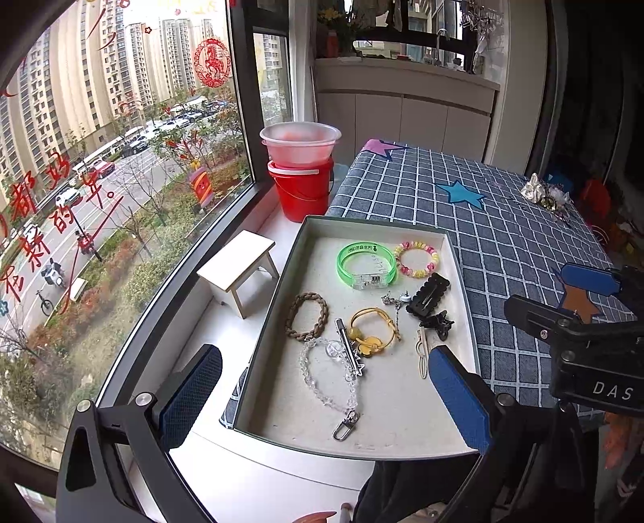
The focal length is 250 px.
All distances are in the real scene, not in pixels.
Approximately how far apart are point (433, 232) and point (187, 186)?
89.8 cm

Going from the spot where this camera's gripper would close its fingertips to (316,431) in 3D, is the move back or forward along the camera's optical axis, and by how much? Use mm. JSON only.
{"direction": "forward", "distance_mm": 58}

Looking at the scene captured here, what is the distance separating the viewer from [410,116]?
48.09 inches

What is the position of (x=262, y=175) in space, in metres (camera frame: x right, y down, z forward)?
(-0.351, -0.562, 1.284)

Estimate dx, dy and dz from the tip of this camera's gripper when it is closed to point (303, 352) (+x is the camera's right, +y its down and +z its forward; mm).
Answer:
(-22, 43, 111)

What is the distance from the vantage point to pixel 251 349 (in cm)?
84.5

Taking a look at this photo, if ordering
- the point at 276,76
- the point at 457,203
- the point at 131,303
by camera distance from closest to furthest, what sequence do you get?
1. the point at 457,203
2. the point at 131,303
3. the point at 276,76

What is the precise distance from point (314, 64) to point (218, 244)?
1.20 meters

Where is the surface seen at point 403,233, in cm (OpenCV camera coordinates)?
(11.1, -6.0, 33.8)

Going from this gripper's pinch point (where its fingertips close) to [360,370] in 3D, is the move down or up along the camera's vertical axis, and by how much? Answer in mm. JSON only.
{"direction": "down", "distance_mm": 56}

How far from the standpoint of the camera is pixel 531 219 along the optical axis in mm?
415

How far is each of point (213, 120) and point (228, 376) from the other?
1.03m

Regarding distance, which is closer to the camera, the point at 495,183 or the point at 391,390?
the point at 391,390

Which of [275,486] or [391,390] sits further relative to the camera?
[275,486]

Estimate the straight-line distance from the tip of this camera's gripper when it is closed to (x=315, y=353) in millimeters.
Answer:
119

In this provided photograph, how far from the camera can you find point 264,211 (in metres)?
1.33

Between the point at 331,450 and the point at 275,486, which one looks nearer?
the point at 331,450

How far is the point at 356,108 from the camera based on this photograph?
127.9 centimetres

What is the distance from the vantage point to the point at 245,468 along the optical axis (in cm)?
56.0

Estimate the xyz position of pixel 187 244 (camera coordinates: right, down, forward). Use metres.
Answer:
(-0.563, -0.125, 0.900)

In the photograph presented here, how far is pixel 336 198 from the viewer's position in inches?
17.57

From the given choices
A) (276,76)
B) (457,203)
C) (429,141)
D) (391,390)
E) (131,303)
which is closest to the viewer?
(391,390)

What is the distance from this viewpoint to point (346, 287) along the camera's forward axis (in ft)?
0.97

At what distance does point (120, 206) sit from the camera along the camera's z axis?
1.788ft

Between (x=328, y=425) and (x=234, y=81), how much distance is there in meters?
1.33

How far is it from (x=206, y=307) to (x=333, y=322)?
0.86m

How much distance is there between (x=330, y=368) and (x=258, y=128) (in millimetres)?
1245
